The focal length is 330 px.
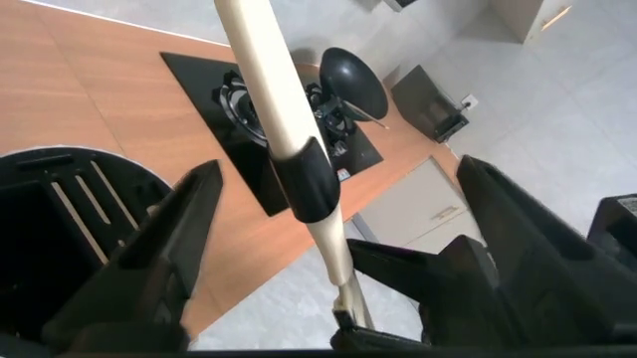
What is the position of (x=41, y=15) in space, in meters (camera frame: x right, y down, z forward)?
(-0.429, -0.264, 0.498)

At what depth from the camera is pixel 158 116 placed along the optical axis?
56.2cm

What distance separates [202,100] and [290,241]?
0.340 meters

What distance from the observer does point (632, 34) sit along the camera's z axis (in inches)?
54.02

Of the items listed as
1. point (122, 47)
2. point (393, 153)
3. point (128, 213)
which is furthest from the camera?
point (393, 153)

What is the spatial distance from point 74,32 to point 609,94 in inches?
75.96

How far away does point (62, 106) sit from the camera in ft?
1.442

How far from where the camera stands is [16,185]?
18.1 centimetres

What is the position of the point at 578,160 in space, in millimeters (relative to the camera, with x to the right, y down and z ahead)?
(1246, -116, 1529)

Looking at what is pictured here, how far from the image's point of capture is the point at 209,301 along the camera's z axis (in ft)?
1.430

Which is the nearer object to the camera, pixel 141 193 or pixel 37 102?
pixel 141 193

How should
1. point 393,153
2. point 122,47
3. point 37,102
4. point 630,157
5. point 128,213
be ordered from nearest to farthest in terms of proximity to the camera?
point 128,213, point 37,102, point 122,47, point 393,153, point 630,157

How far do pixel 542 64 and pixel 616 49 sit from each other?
0.265 metres

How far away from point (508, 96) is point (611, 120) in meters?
0.438

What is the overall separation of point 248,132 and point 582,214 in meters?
1.680

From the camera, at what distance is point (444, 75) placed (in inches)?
65.85

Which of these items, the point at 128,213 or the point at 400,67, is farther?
the point at 400,67

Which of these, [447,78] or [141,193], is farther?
[447,78]

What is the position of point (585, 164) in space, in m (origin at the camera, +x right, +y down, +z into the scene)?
(1.272, -0.096, 1.520)

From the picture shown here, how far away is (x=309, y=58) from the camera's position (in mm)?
1113

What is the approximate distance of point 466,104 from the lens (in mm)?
1650

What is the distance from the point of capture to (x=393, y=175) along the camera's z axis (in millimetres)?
1125

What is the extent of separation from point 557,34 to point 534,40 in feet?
0.289
